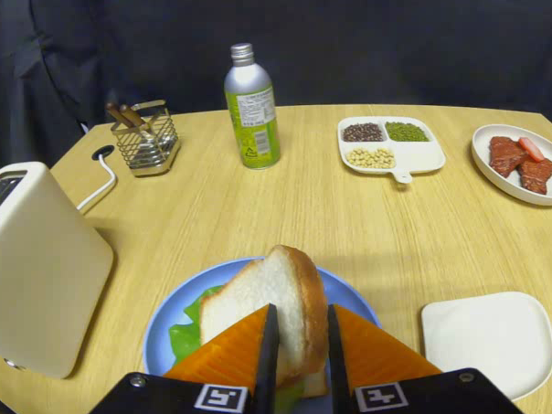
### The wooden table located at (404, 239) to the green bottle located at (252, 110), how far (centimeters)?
Roughly 26.4 centimeters in a straight line.

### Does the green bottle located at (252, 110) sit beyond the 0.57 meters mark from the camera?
Nope

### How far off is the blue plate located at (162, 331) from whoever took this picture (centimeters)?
About 23.0 centimeters.

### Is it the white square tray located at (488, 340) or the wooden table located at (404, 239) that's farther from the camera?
The wooden table is the more distant one.

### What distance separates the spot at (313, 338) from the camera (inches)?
4.5 inches, roughly.

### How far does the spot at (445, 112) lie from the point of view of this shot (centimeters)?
Looks like 53.8 centimeters.

